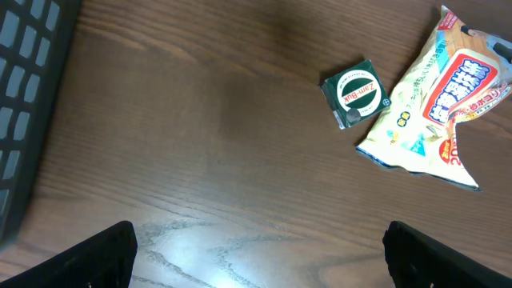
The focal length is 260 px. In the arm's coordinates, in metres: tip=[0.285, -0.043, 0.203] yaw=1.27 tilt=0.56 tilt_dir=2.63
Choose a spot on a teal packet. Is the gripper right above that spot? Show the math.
Teal packet: pixel (353, 89)
Where the gripper would land: (232, 189)
Error right in the image: about 0.138 m
Error up in the image: about 0.118 m
Image right, in the arm's axes = (cos(yaw), sin(yaw)) = (cos(1.27), sin(1.27)) = (0.296, 0.955)
Image up, in the arm's axes = (-sin(yaw), cos(yaw)) = (-0.955, 0.296)
Move = error right * image right + error up * image up = 0.138 * (0.296, 0.955) + 0.118 * (-0.955, 0.296) = (-0.072, 0.167) m
Goal = tip + move = (0.285, -0.043) + (-0.072, 0.167) = (0.213, 0.124) m
Distance to move = sqrt((-0.072)^2 + 0.167^2) = 0.182 m
Lined up (within 0.02 m)? 0.182 >= 0.02, so no
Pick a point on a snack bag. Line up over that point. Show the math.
Snack bag: pixel (456, 82)
Where the gripper would land: (232, 189)
Error right in the image: about 0.245 m
Error up in the image: about 0.122 m
Image right, in the arm's axes = (cos(yaw), sin(yaw)) = (cos(1.27), sin(1.27)) = (0.296, 0.955)
Image up, in the arm's axes = (-sin(yaw), cos(yaw)) = (-0.955, 0.296)
Move = error right * image right + error up * image up = 0.245 * (0.296, 0.955) + 0.122 * (-0.955, 0.296) = (-0.044, 0.270) m
Goal = tip + move = (0.285, -0.043) + (-0.044, 0.270) = (0.241, 0.227) m
Distance to move = sqrt((-0.044)^2 + 0.270^2) = 0.274 m
Lined up before moving (within 0.02 m)? 0.274 >= 0.02, so no
